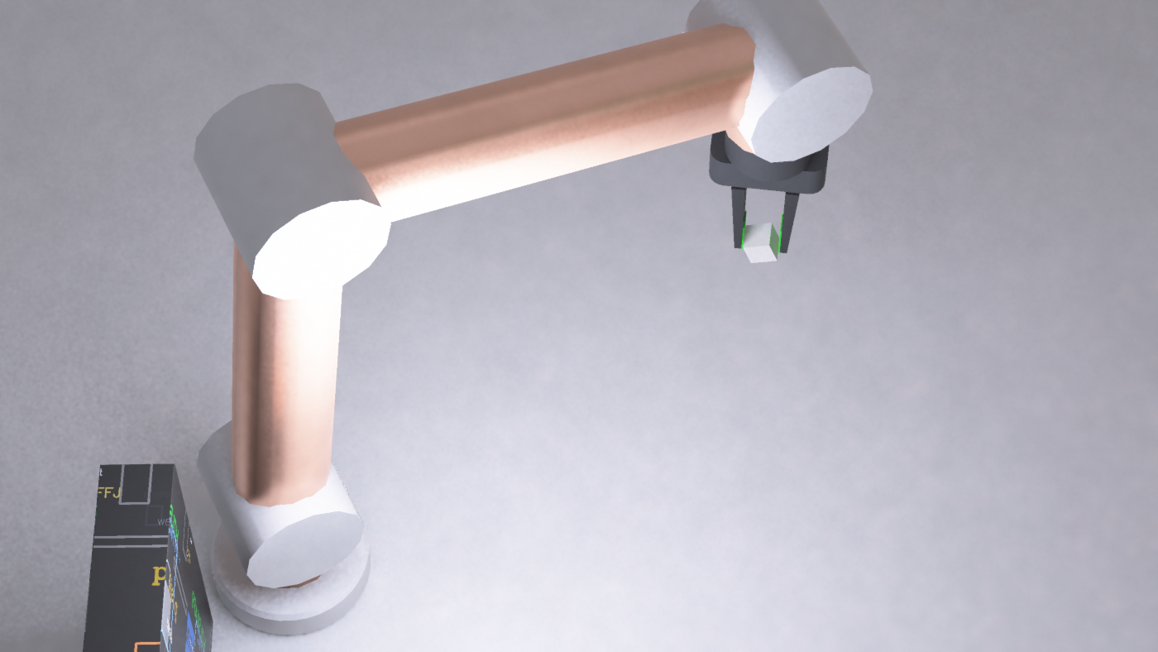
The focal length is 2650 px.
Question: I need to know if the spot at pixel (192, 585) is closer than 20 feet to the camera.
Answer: Yes.

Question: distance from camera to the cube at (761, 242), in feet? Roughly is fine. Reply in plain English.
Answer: Around 7 feet.

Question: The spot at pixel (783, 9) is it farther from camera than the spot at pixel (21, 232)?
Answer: No.

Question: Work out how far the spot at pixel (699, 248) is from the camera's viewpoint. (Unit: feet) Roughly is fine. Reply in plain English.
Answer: The depth is 8 feet.

